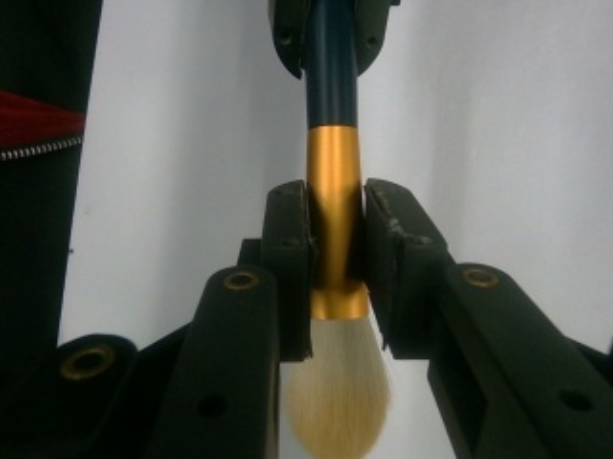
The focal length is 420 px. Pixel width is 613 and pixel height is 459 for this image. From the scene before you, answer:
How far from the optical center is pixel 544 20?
0.612 ft

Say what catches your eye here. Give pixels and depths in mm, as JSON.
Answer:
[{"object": "pale bristles", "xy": [336, 396], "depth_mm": 90}]

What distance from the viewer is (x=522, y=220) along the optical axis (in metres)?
0.177

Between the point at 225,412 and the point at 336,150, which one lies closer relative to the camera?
the point at 225,412

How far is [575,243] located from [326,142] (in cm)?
14.2

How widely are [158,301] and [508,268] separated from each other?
152 mm

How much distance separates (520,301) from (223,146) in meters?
0.153

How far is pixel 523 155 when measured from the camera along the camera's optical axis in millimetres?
180

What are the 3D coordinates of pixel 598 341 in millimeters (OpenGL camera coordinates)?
(119, -45, -168)

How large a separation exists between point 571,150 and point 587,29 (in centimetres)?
5.7

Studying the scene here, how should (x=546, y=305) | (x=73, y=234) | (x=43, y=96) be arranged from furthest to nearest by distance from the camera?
(x=43, y=96), (x=73, y=234), (x=546, y=305)

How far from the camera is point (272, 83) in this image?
19.4 cm

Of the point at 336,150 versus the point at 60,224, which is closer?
the point at 336,150

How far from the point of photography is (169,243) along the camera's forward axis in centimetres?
18.8

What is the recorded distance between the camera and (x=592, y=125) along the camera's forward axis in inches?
7.05

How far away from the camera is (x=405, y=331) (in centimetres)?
7.9

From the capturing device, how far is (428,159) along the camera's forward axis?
0.183 metres

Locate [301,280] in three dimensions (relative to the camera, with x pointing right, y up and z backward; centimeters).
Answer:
(-0.1, -0.9, -7.5)
